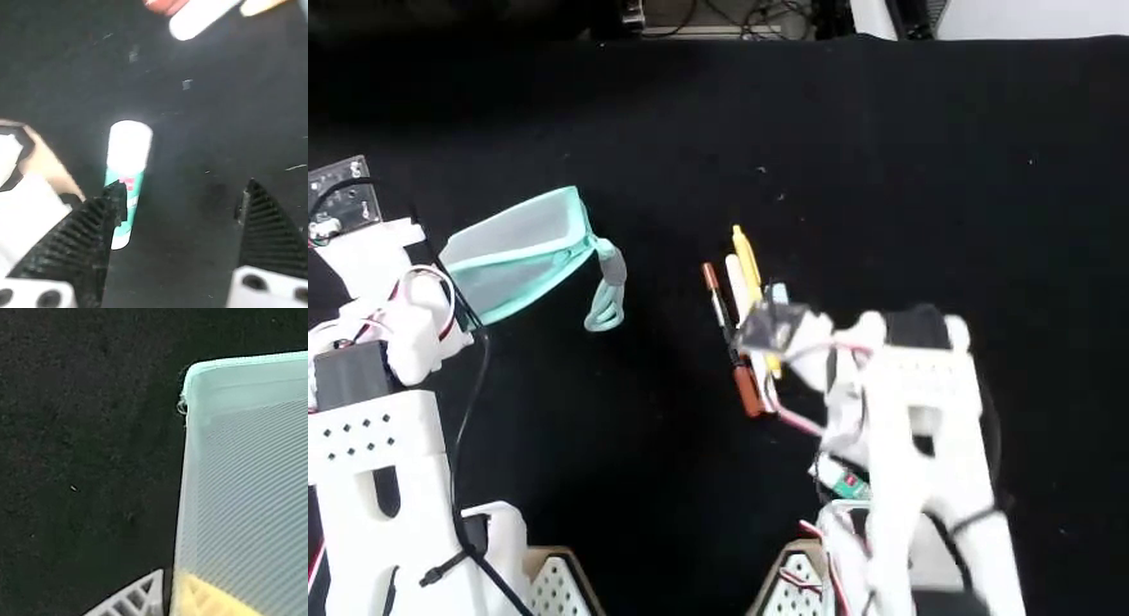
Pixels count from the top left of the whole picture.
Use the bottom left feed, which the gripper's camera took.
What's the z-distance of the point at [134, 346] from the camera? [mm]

It's 233 millimetres away.

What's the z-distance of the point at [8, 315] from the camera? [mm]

It's 236 millimetres away.

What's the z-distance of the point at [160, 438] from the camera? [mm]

It's 228 millimetres away.

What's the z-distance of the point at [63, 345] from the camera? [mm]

It's 234 millimetres away.

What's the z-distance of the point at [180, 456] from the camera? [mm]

It's 225 millimetres away.

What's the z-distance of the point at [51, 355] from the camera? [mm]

It's 234 millimetres away.

